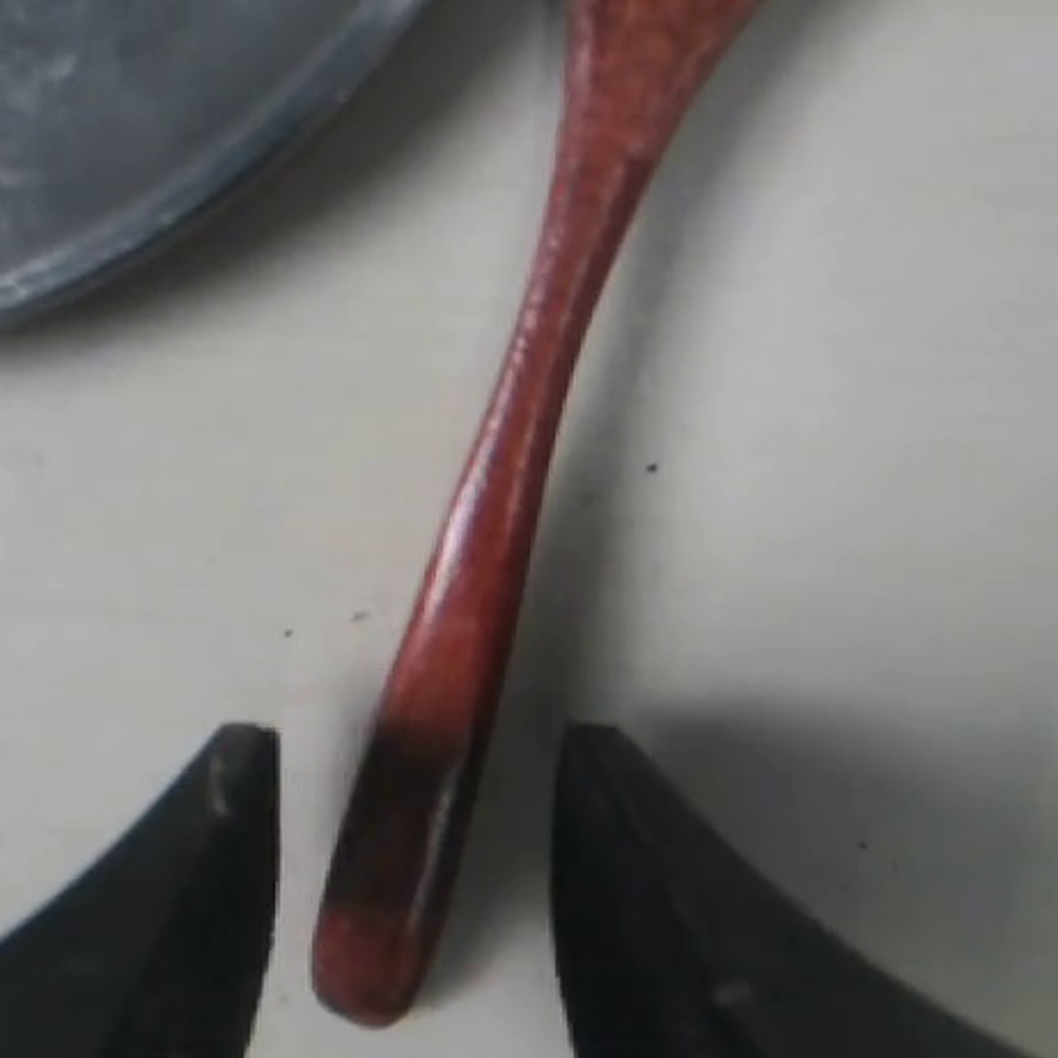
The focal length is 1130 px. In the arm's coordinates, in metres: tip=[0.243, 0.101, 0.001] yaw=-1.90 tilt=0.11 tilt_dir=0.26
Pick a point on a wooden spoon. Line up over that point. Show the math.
Wooden spoon: at (501, 508)
Where the gripper would land: (423, 793)
Error right in the picture ≈ 0.007 m
Error up in the picture ≈ 0.031 m
Picture right, in the arm's axes = (cos(yaw), sin(yaw)) = (cos(-1.90), sin(-1.90)) = (-0.323, -0.946)
Picture up, in the arm's axes = (-sin(yaw), cos(yaw)) = (0.946, -0.323)
Move = error right · picture right + error up · picture up = 0.007 · (-0.323, -0.946) + 0.031 · (0.946, -0.323) = (0.027, -0.017) m
Target = tip + move = (0.243, 0.101) + (0.027, -0.017) = (0.270, 0.084) m
Length of the move = √(0.027² + (-0.017)²) = 0.032 m
Lined up before the move (within 0.02 m)? 0.032 ≥ 0.02, so no
